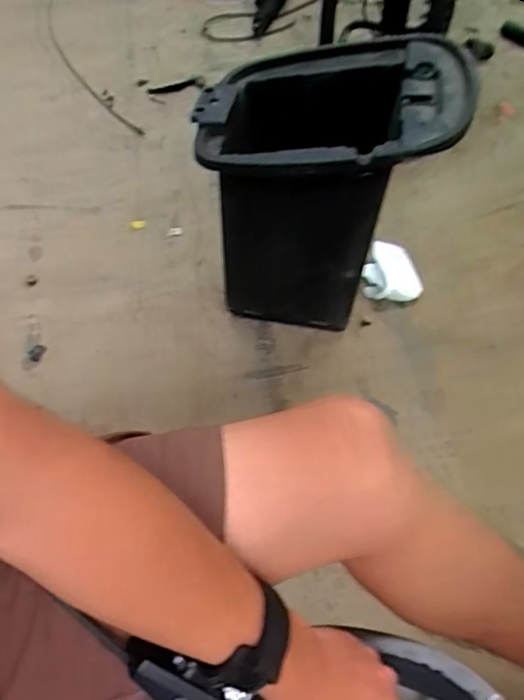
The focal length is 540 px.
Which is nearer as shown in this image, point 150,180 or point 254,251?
point 254,251

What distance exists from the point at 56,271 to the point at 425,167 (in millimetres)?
722

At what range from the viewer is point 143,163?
1074 millimetres

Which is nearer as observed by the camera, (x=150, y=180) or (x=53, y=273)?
(x=53, y=273)

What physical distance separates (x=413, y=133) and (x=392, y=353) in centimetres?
36.2

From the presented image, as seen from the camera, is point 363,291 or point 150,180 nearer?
point 363,291

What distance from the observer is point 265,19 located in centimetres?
147.7

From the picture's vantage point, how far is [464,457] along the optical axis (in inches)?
28.58

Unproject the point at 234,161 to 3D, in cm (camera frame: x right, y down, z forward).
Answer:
(-3.1, -20.7, 60.0)

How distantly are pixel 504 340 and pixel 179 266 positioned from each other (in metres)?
0.529

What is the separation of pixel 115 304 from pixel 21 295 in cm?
16.5

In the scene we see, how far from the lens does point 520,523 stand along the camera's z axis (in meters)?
0.685

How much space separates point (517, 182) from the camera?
1060 millimetres

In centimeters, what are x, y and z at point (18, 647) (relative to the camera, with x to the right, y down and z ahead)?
(-14.5, 17.7, 32.4)

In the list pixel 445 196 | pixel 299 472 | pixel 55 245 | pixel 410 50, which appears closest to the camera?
pixel 299 472

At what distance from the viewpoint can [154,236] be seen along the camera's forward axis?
962mm

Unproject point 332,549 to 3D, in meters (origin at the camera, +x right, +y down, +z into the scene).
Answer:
(0.052, 0.148, 0.404)

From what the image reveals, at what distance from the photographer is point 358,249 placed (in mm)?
685

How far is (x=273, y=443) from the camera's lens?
0.387m

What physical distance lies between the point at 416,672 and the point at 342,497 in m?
0.170

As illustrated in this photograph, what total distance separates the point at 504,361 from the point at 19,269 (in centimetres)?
78.7

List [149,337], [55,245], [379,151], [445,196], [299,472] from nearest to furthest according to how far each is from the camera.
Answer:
[299,472]
[379,151]
[149,337]
[55,245]
[445,196]

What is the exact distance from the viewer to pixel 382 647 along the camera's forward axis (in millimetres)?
443
